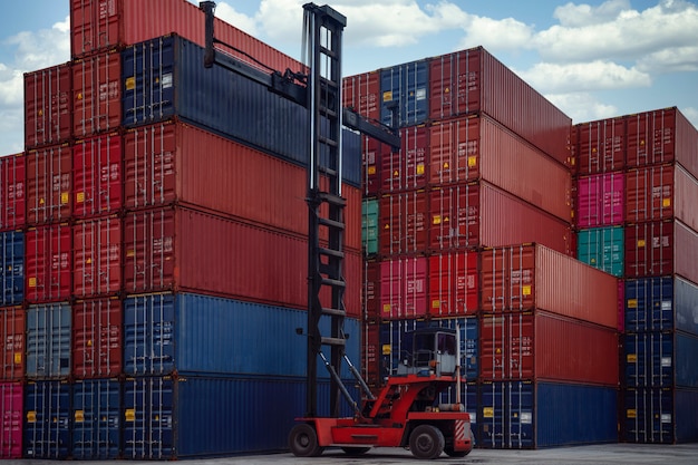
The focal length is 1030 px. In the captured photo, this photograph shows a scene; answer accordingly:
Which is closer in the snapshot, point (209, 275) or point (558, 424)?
point (209, 275)

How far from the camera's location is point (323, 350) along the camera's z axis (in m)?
36.2

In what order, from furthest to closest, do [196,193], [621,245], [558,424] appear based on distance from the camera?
[621,245], [558,424], [196,193]

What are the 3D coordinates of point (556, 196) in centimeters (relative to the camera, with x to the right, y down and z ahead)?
(918, -158, 4541)

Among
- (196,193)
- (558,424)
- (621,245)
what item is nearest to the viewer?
(196,193)

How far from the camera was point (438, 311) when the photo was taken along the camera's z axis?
128 feet

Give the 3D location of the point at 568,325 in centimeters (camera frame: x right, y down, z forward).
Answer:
(846, 357, 3972)

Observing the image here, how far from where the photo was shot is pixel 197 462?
2980cm

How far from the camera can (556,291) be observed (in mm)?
38688

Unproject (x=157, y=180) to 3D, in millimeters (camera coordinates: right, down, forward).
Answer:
(-5894, -1615, 31703)

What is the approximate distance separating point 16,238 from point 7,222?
2.45 ft

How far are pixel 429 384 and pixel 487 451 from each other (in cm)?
654

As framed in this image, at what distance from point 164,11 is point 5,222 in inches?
361

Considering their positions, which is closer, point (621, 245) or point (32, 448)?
point (32, 448)

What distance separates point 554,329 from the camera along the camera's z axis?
126 ft

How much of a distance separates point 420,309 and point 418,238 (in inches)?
111

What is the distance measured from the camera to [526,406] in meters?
36.4

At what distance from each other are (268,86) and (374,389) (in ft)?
43.4

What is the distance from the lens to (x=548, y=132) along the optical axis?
44.8 metres

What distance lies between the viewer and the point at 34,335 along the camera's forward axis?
1347 inches

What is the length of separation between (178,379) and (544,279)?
46.9ft

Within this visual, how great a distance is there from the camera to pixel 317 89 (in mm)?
34375

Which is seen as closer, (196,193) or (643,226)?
(196,193)
